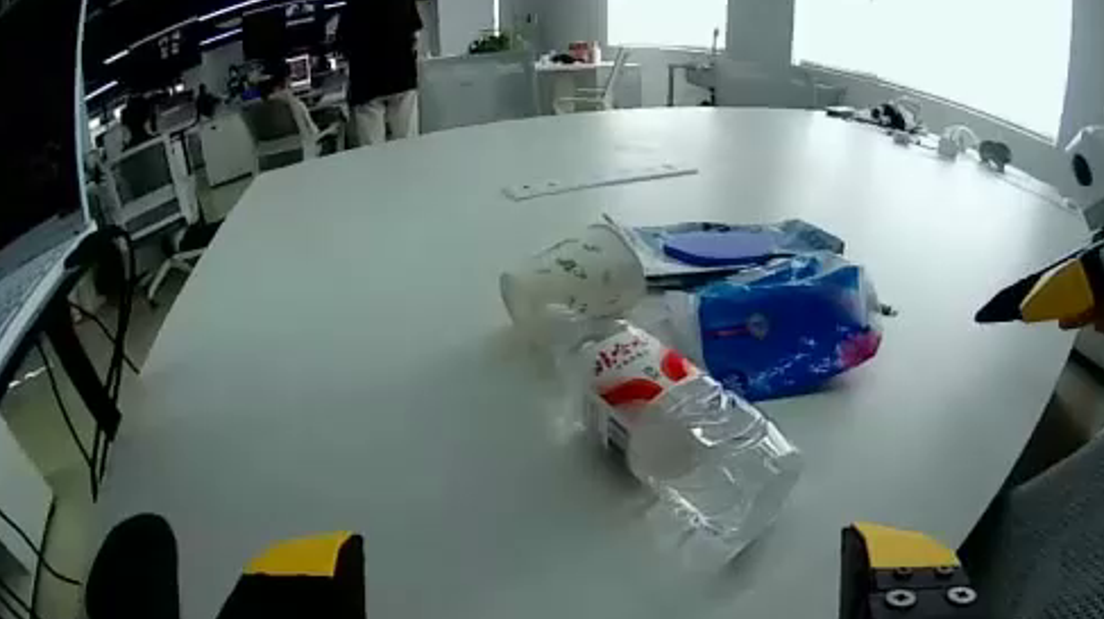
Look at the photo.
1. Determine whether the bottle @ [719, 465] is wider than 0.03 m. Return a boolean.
true
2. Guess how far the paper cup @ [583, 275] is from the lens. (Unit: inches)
approximately 12.2 in
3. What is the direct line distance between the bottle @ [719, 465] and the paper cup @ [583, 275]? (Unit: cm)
approximately 16.0 cm
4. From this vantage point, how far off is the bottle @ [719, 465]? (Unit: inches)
approximately 7.8 in
